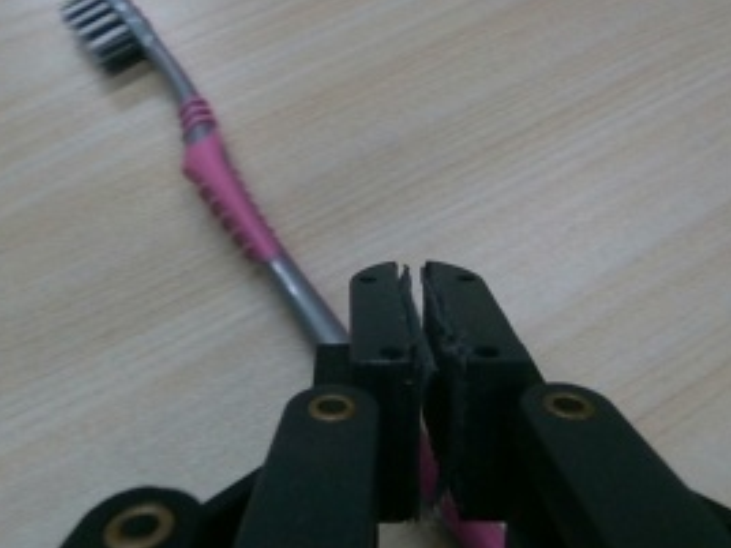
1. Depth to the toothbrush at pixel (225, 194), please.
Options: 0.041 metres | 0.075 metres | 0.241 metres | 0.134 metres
0.134 metres
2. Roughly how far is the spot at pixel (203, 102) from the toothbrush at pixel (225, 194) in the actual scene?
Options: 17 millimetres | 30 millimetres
30 millimetres
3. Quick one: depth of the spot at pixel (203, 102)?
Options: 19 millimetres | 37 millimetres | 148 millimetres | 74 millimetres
148 millimetres
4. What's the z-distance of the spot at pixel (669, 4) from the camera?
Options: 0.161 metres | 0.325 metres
0.161 metres
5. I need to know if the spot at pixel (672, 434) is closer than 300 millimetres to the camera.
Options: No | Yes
Yes
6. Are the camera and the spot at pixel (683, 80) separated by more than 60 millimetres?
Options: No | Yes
Yes
